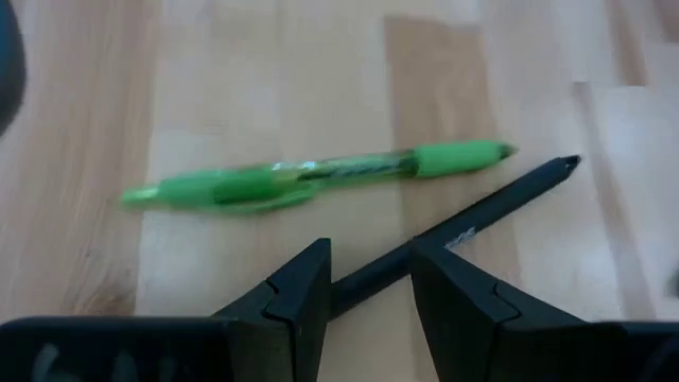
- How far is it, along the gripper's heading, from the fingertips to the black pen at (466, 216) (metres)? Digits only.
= 0.020
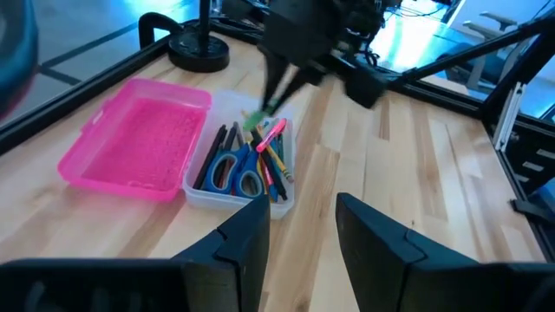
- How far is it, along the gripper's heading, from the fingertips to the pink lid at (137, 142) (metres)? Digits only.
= 0.278
